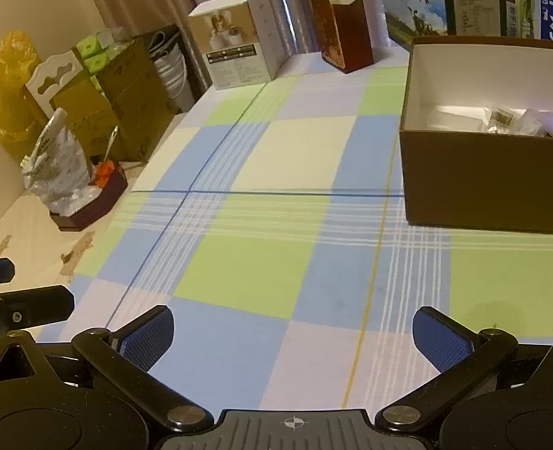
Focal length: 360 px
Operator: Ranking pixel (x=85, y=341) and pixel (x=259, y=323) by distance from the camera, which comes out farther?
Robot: Pixel (x=259, y=323).
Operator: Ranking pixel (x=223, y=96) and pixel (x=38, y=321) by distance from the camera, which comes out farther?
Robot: Pixel (x=223, y=96).
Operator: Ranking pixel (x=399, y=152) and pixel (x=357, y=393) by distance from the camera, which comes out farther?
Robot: Pixel (x=399, y=152).
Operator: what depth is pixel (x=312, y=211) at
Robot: 437 mm.
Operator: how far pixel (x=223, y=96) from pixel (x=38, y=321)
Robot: 660 mm.
